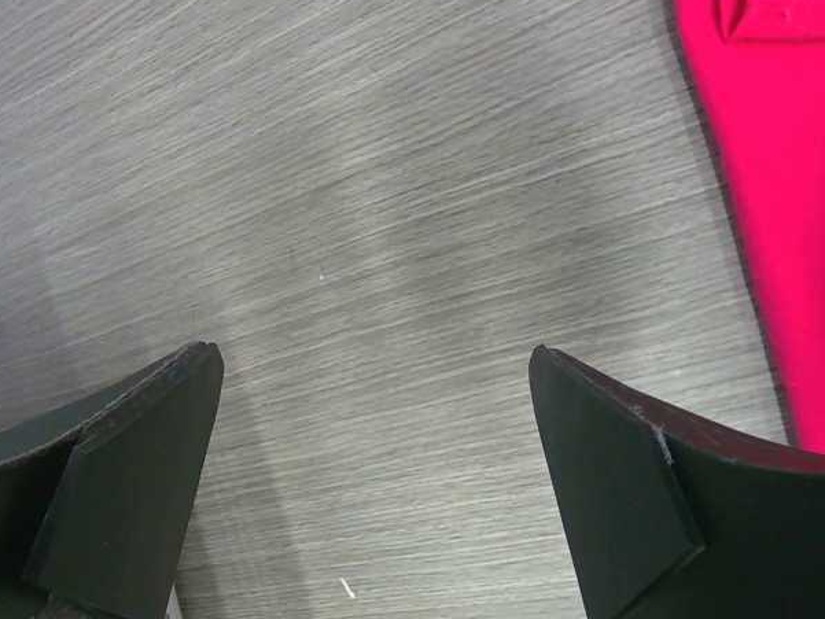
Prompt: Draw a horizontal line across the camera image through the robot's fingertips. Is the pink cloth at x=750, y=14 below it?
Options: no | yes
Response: no

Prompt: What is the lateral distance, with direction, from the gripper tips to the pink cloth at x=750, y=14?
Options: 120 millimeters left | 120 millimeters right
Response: 120 millimeters right

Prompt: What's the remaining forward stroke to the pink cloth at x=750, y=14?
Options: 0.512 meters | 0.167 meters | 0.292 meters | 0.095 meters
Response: 0.095 meters

